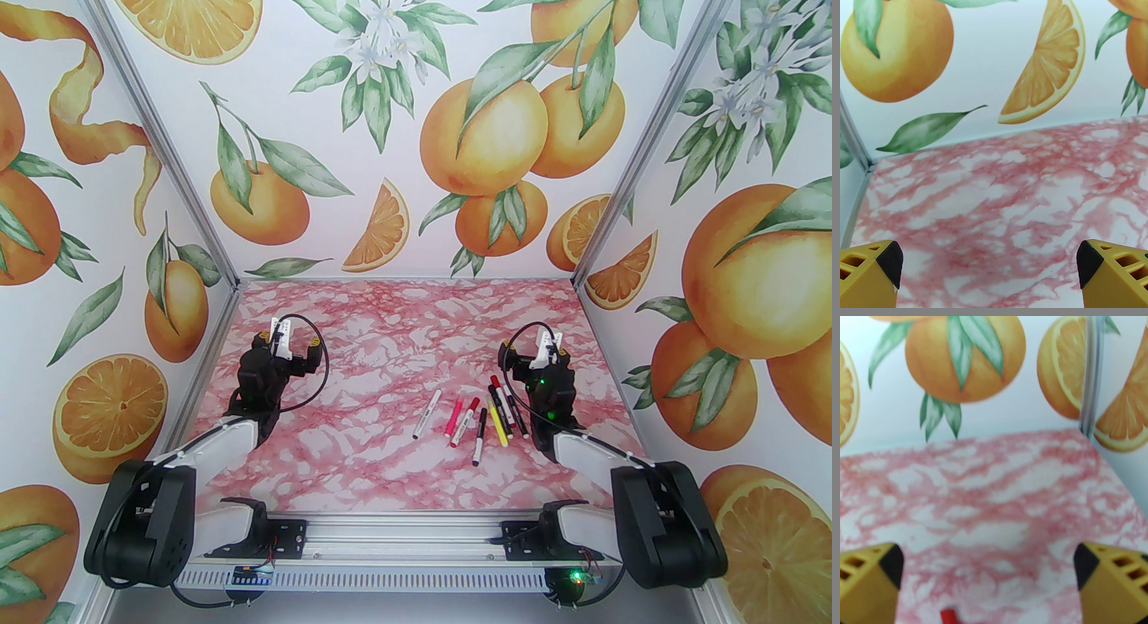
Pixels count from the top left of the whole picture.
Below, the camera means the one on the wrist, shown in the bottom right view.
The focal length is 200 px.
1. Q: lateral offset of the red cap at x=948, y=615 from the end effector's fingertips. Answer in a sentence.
Compared with the fingertips, the red cap at x=948, y=615 sits off to the side by 4.7 centimeters left.
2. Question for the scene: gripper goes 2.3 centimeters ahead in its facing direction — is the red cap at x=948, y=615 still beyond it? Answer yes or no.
No
